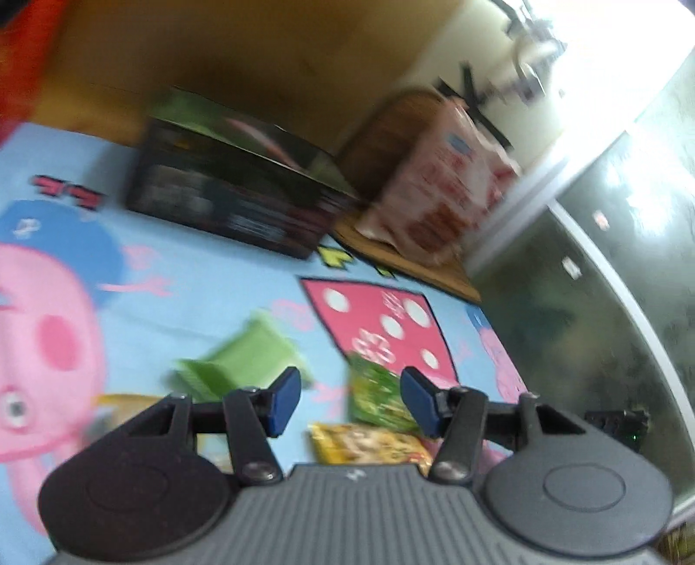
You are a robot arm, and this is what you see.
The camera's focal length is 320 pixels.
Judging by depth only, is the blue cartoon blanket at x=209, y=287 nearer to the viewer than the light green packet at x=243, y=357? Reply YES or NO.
NO
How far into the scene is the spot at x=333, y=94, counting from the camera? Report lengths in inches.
13.7 inches
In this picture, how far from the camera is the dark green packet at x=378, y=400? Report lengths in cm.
24.9 centimeters
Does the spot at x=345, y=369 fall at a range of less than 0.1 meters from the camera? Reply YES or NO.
NO
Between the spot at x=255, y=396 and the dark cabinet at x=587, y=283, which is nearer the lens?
the spot at x=255, y=396
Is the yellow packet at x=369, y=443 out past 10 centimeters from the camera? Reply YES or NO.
YES
